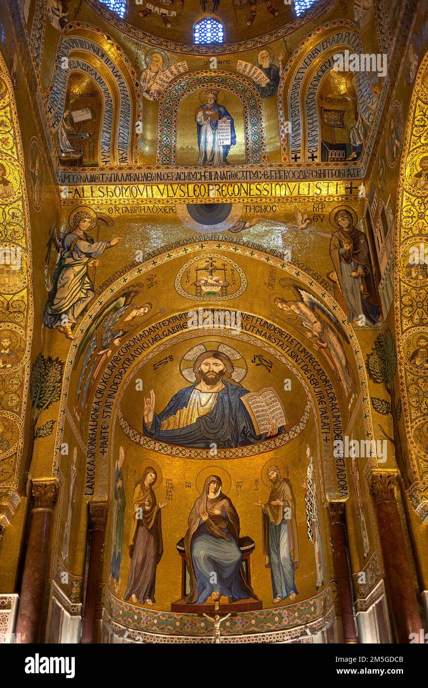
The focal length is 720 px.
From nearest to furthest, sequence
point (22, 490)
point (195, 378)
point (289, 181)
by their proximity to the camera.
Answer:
point (22, 490) < point (289, 181) < point (195, 378)

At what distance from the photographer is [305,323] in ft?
46.3

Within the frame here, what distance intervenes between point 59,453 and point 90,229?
172 inches

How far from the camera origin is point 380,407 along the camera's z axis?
39.4 ft

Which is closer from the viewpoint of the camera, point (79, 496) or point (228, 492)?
point (79, 496)

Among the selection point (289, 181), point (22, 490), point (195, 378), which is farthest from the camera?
point (195, 378)

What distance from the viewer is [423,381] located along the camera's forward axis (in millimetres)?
11672

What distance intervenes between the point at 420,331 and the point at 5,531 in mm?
7352

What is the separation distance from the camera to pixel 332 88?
14023 millimetres

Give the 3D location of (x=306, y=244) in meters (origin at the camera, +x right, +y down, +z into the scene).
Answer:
(1.73, -1.86, 13.50)

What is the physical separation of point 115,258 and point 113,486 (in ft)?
14.3

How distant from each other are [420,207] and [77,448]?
7270 millimetres

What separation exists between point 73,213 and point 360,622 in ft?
29.0

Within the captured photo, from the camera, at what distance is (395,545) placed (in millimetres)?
10828

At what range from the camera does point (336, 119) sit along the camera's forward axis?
45.7 feet

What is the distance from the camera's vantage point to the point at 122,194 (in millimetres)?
13547

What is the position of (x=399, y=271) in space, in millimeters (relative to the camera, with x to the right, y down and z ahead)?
(3083, -1201, 12000)

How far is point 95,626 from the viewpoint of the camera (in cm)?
1186

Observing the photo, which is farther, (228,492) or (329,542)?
(228,492)

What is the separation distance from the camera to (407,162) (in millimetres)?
11539

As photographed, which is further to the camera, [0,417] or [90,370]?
[90,370]

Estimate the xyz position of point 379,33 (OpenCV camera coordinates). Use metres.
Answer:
(2.86, -5.37, 12.46)

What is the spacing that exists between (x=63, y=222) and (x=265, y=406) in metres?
5.72
